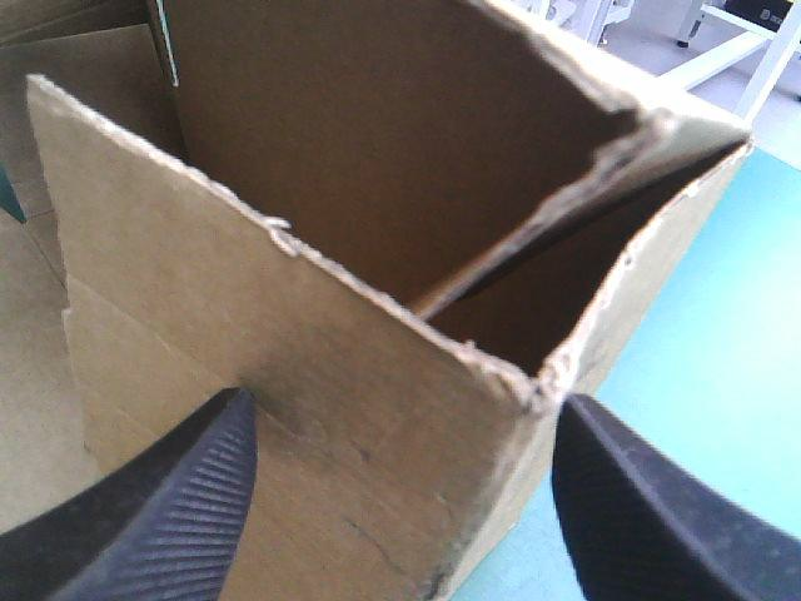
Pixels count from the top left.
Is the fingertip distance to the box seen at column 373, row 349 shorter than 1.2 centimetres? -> No
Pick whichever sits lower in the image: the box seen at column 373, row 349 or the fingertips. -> The fingertips
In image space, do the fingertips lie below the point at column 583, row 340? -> Yes
